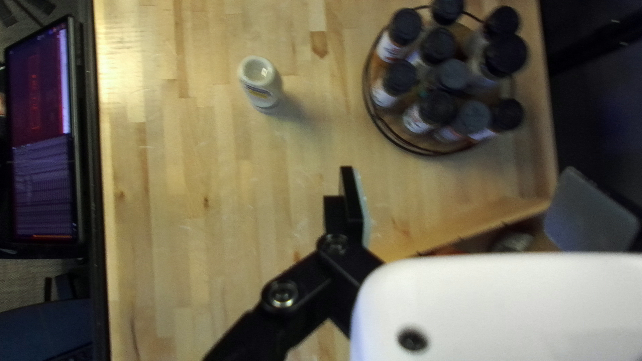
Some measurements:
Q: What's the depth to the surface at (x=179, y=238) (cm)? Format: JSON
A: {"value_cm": 56.9}
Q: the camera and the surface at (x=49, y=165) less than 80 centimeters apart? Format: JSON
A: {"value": true}
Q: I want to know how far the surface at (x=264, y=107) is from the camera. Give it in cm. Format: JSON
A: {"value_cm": 55.4}
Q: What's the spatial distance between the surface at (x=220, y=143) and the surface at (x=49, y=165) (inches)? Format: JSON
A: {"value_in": 11.1}
